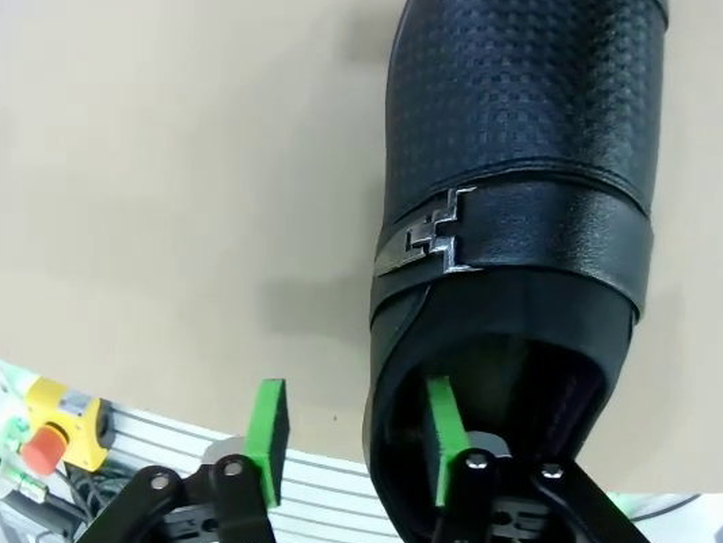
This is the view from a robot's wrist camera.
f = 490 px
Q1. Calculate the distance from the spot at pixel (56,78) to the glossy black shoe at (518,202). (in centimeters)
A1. 20.1 centimeters

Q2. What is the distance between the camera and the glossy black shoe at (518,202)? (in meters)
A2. 0.114 meters

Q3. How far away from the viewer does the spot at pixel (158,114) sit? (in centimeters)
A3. 18.7 centimeters

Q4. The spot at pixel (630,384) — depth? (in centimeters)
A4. 22.9 centimeters

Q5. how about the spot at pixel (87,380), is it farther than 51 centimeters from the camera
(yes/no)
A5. No

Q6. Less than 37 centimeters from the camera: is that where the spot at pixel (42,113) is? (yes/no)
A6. Yes

